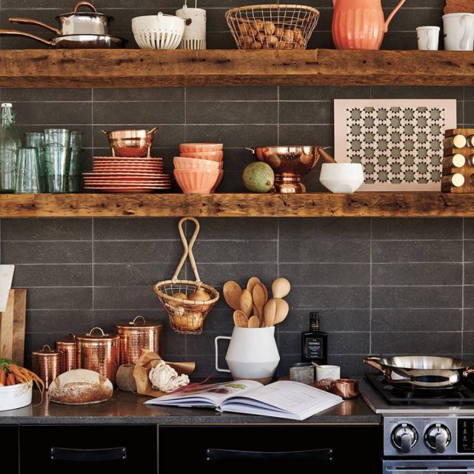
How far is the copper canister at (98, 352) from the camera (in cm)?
277.9
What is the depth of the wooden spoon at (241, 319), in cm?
285.5
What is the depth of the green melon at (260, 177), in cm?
268.4
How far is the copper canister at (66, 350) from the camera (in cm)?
281.4
